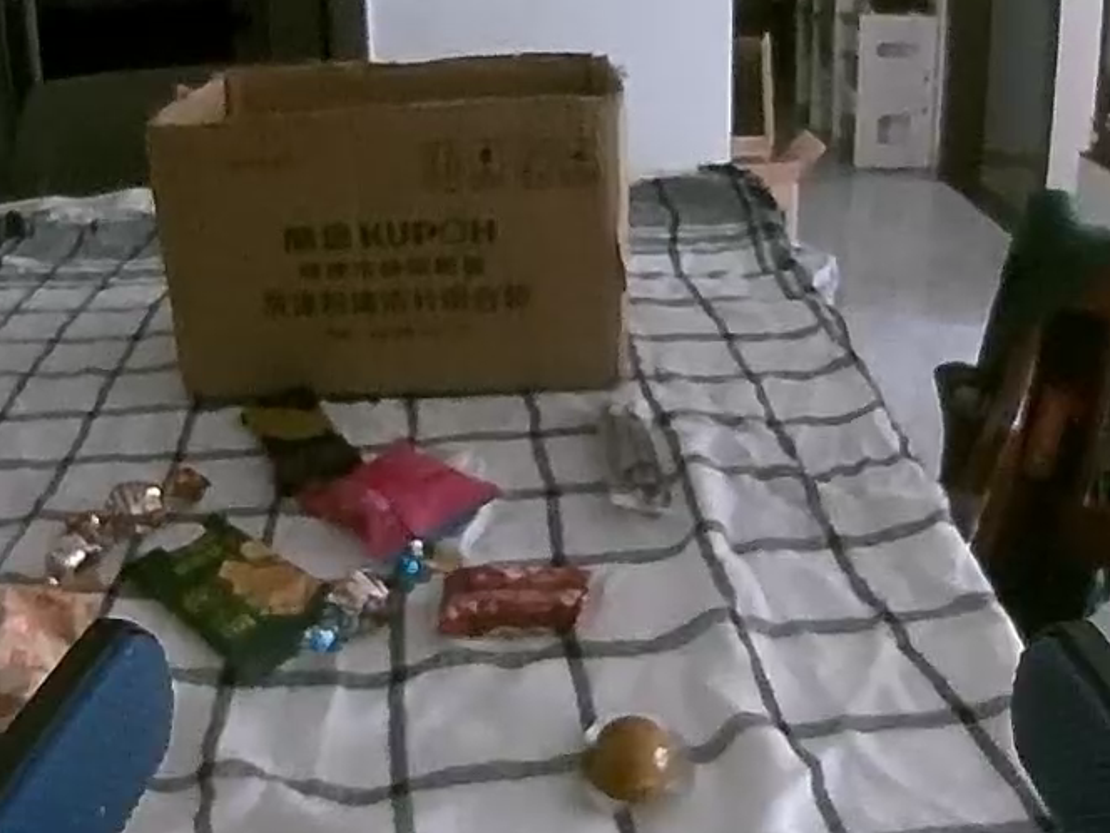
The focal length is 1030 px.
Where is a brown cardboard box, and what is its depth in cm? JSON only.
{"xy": [358, 228], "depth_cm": 47.4}
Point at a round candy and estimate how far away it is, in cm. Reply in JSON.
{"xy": [637, 763], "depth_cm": 27.4}
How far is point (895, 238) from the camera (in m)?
2.99
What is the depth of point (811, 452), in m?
0.45
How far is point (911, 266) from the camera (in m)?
2.78
